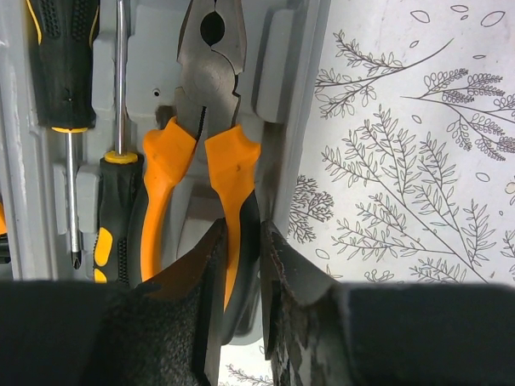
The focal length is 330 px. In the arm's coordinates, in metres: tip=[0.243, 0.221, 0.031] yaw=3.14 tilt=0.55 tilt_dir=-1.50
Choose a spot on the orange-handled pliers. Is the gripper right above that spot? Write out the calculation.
Orange-handled pliers: at (213, 35)
Spot straight below the gripper: (244, 227)
Offset right in the image ≈ -0.009 m
Offset up in the image ≈ 0.077 m
Image right, in the arm's axes = (cos(yaw), sin(yaw)) = (cos(3.14), sin(3.14)) = (-1.000, 0.002)
Image up, in the arm's axes = (-sin(yaw), cos(yaw)) = (-0.002, -1.000)
Move = offset right · image right + offset up · image up = -0.009 · (-1.000, 0.002) + 0.077 · (-0.002, -1.000) = (0.009, -0.077) m
Target = tip + move = (0.243, 0.221) + (0.009, -0.077) = (0.252, 0.144) m
Distance to move = √(0.009² + (-0.077)²) = 0.078 m
Lined up (within 0.02 m)? 0.078 ≥ 0.02, so no
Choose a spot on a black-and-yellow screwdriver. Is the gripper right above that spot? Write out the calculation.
Black-and-yellow screwdriver: at (61, 3)
Spot straight below the gripper: (244, 227)
Offset right in the image ≈ -0.066 m
Offset up in the image ≈ 0.090 m
Image right, in the arm's axes = (cos(yaw), sin(yaw)) = (cos(3.14), sin(3.14)) = (-1.000, 0.002)
Image up, in the arm's axes = (-sin(yaw), cos(yaw)) = (-0.002, -1.000)
Move = offset right · image right + offset up · image up = -0.066 · (-1.000, 0.002) + 0.090 · (-0.002, -1.000) = (0.066, -0.090) m
Target = tip + move = (0.243, 0.221) + (0.066, -0.090) = (0.309, 0.131) m
Distance to move = √(0.066² + (-0.090)²) = 0.112 m
Lined up (within 0.02 m)? 0.112 ≥ 0.02, so no
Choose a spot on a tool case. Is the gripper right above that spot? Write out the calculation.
Tool case: at (16, 156)
Spot straight below the gripper: (244, 227)
Offset right in the image ≈ -0.101 m
Offset up in the image ≈ 0.032 m
Image right, in the arm's axes = (cos(yaw), sin(yaw)) = (cos(3.14), sin(3.14)) = (-1.000, 0.002)
Image up, in the arm's axes = (-sin(yaw), cos(yaw)) = (-0.002, -1.000)
Move = offset right · image right + offset up · image up = -0.101 · (-1.000, 0.002) + 0.032 · (-0.002, -1.000) = (0.101, -0.032) m
Target = tip + move = (0.243, 0.221) + (0.101, -0.032) = (0.344, 0.189) m
Distance to move = √(0.101² + (-0.032)²) = 0.106 m
Lined up (within 0.02 m)? 0.106 ≥ 0.02, so no
